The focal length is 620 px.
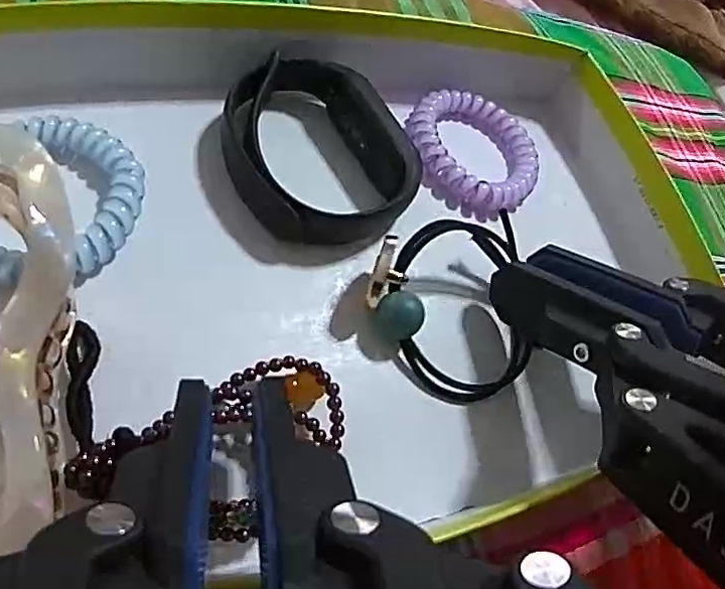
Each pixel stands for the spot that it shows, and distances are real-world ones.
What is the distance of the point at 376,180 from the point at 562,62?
0.110 meters

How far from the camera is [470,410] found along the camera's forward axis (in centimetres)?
16.9

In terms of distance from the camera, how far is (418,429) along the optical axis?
0.160 meters

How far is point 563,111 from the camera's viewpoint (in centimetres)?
24.7

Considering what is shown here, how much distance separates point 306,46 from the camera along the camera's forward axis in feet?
0.618

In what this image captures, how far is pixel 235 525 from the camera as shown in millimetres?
124

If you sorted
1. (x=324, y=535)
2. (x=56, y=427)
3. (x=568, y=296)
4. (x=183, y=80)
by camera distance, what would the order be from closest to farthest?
(x=324, y=535)
(x=56, y=427)
(x=568, y=296)
(x=183, y=80)

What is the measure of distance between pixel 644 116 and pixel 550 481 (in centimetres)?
22.2

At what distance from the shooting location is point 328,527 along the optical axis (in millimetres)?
80

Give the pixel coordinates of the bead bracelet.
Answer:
(298, 402)

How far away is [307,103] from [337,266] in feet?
0.208

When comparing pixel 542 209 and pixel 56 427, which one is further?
pixel 542 209

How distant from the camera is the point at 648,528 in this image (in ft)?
0.584

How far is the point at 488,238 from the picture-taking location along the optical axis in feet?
0.619

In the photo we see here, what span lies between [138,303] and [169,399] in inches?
1.02

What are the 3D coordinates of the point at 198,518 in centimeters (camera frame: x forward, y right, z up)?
(8.2, -2.2, -3.2)

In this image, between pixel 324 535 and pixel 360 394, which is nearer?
pixel 324 535

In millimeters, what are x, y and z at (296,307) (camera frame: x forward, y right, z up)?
(163, -17, -3)
